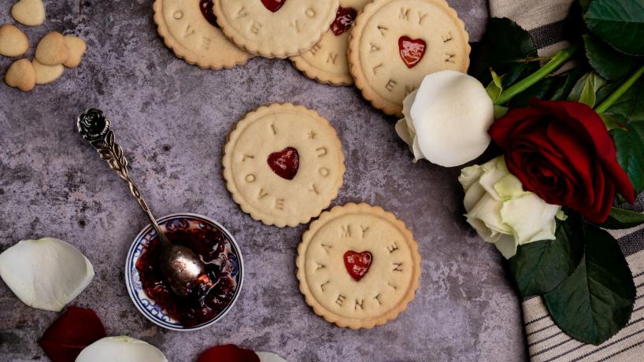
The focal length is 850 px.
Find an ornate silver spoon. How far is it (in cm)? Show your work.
Location: (171, 254)
Opposite edges: (86, 111), (199, 297)
Apparent size = sqrt((199 - 86)^2 + (297 - 111)^2) = 218 px
Actual size: about 11.0 cm
Depth = focal length * actual size / apparent size = 850 * 11.0 / 218 = 42.9 cm
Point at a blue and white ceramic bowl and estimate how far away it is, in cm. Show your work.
Location: (135, 275)
Opposite edges: (132, 302), (228, 231)
Apparent size = sqrt((228 - 132)^2 + (302 - 231)^2) = 119 px
Actual size: about 6.1 cm
Depth = focal length * actual size / apparent size = 850 * 6.1 / 119 = 43.6 cm
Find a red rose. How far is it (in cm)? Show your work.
Location: (564, 156)
Opposite edges: (505, 114), (631, 202)
Apparent size = sqrt((631 - 505)^2 + (202 - 114)^2) = 154 px
Actual size: about 7.2 cm
Depth = focal length * actual size / apparent size = 850 * 7.2 / 154 = 39.7 cm
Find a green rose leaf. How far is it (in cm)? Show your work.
Location: (594, 291)
Opposite edges: (580, 340), (608, 233)
Apparent size = sqrt((608 - 580)^2 + (340 - 233)^2) = 111 px
Actual size: about 5.9 cm
Depth = focal length * actual size / apparent size = 850 * 5.9 / 111 = 45.2 cm
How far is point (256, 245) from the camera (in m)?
0.457
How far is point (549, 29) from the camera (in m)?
0.473
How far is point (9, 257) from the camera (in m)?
0.434
